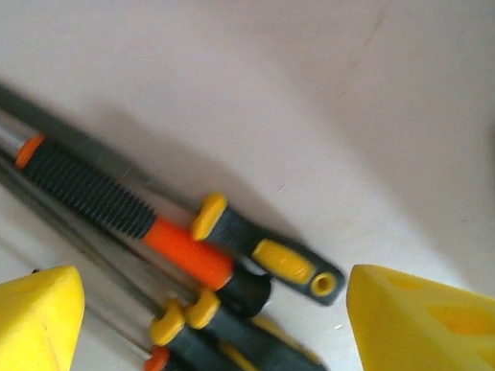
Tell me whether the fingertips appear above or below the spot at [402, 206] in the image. The fingertips appear below the spot at [402, 206] in the image.
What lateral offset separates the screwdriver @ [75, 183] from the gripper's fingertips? The TCP must translate sideways to align with the screwdriver @ [75, 183], by 43 mm to the left.
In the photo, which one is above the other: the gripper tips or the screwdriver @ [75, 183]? The screwdriver @ [75, 183] appears above the gripper tips in the photo.
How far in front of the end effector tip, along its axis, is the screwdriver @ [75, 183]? The gripper's remaining advance to be level with the screwdriver @ [75, 183] is 31 mm.
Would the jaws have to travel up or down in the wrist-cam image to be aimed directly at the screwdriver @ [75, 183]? Seen from the hand camera, aiming at the screwdriver @ [75, 183] calls for a shift up.
